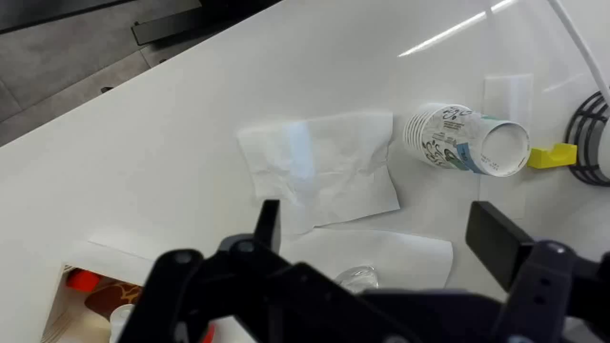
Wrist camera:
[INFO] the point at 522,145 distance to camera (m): 0.377
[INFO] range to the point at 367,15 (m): 0.484
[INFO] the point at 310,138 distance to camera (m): 0.506
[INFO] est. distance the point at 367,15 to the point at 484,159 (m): 0.254
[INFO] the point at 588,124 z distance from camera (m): 0.561
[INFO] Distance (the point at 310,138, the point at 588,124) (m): 0.451
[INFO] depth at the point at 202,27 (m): 1.224
